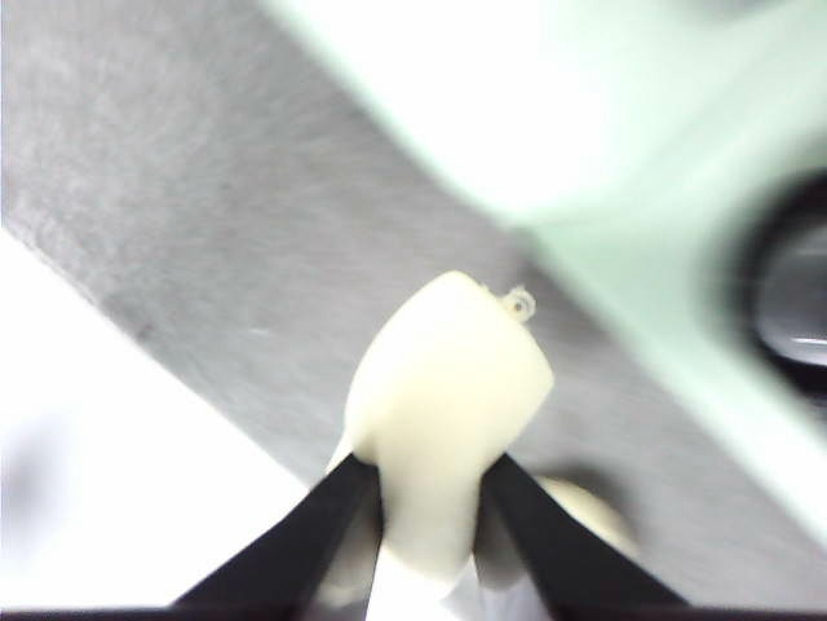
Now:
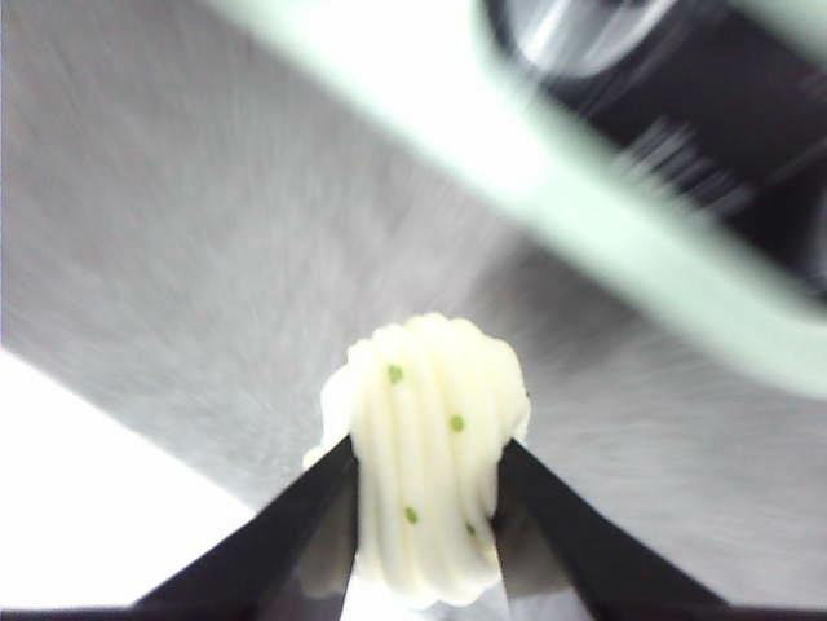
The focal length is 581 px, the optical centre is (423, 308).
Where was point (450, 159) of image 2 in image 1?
[683, 372]
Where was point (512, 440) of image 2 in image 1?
on the gripper
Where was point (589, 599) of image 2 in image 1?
on the gripper
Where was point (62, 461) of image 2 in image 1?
[223, 474]
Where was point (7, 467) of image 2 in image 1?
[172, 469]
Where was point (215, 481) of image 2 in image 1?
hidden
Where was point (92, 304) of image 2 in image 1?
[269, 353]
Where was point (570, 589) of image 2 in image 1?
on the gripper
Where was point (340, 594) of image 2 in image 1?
on the gripper
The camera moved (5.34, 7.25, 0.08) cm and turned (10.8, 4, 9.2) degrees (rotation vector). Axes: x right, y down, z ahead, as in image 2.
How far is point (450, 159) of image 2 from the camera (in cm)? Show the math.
Match in image 1: (683, 372)
Lens distortion: small
With the camera's turn undone = (683, 372) rotated by (-10.8, -4, -9.2) degrees = (659, 442)
Shift in y = 442 - 159 = 283 px
Pixels from centre = 442 - 308 = 134 px
Depth = (focal length × move down - pixels from centre × move ahead) / shift = (581 × 7.25 - 134 × 0.08) / 283 = (4212.25 - 10.72) / 283 = 4201.53 / 283 = 14.8 cm
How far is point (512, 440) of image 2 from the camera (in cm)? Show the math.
Match in image 1: it moves with the camera, so can't triangulate
Depth ≈ 11.3 cm
